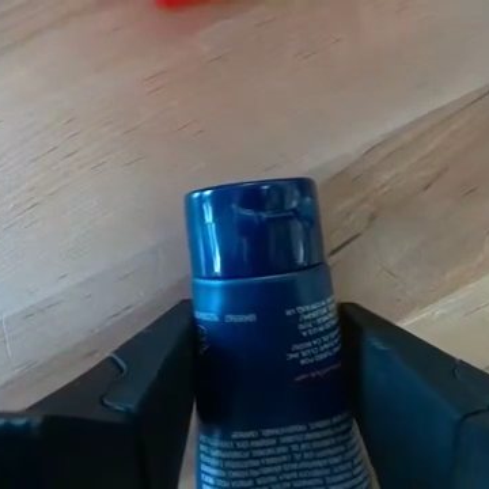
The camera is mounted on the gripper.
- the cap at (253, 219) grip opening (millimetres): 18
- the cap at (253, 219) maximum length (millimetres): 28
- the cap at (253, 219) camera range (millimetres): 86
